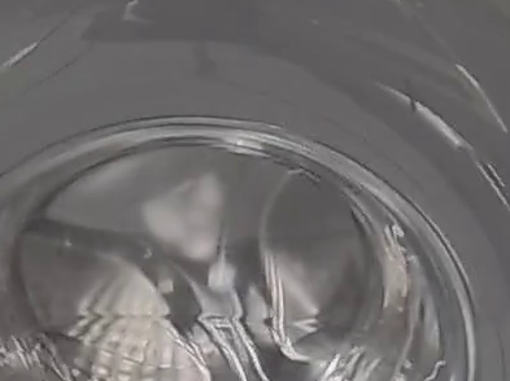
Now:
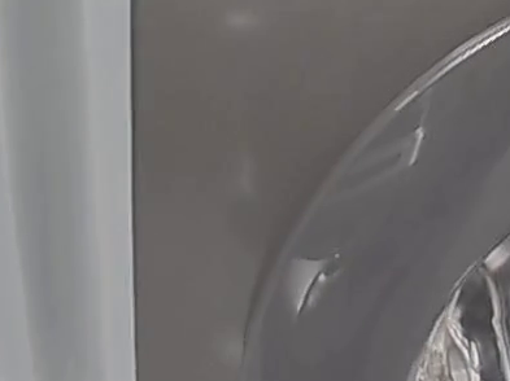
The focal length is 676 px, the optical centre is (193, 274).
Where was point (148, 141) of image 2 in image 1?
out of view
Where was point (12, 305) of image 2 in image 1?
out of view
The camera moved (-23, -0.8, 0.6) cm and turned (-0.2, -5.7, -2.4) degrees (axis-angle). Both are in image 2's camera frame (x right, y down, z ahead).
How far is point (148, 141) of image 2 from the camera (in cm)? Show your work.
Same point in image 1: out of view, so can't triangulate
Depth by eye ≈ 32.2 cm
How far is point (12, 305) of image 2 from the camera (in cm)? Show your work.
Same point in image 1: out of view, so can't triangulate
Depth by eye ≈ 97.0 cm
